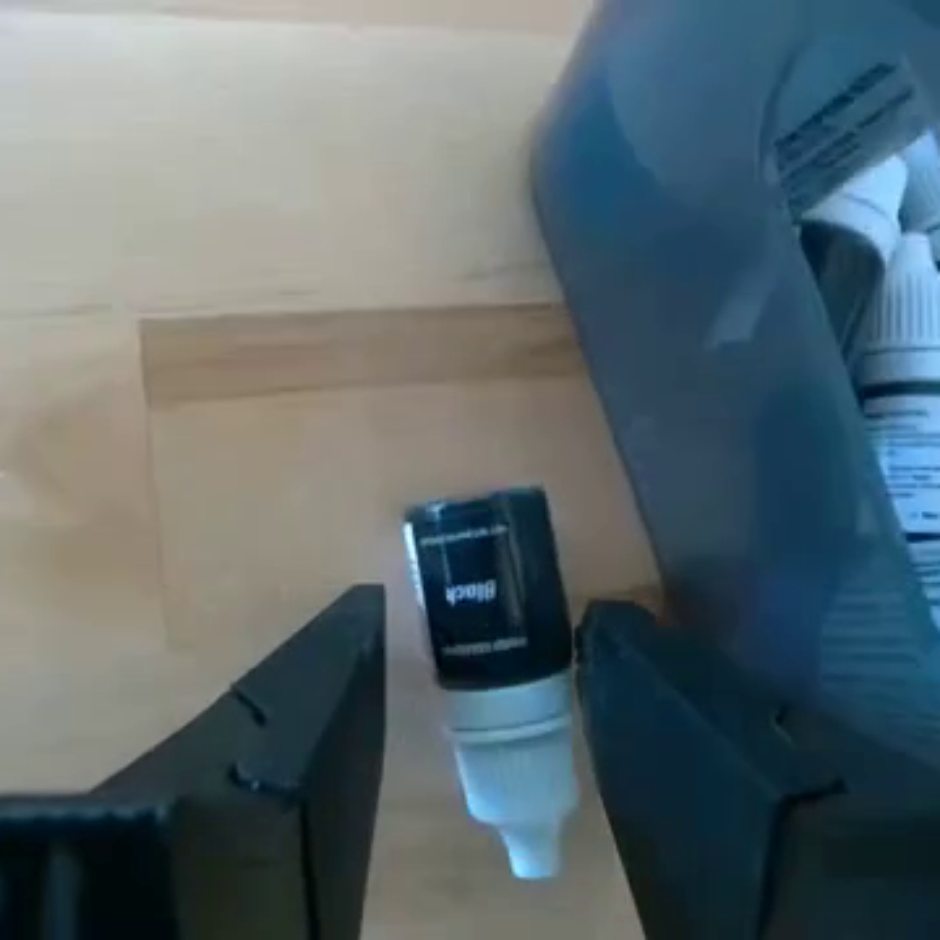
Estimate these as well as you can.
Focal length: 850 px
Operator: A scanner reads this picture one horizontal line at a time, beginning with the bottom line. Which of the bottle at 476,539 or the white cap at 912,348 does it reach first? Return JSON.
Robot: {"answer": "the bottle"}
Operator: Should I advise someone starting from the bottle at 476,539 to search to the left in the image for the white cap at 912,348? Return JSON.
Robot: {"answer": "no"}
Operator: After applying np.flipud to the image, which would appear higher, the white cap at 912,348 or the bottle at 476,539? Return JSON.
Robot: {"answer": "the bottle"}
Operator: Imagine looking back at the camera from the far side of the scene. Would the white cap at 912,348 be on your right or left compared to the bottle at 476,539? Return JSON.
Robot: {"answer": "left"}
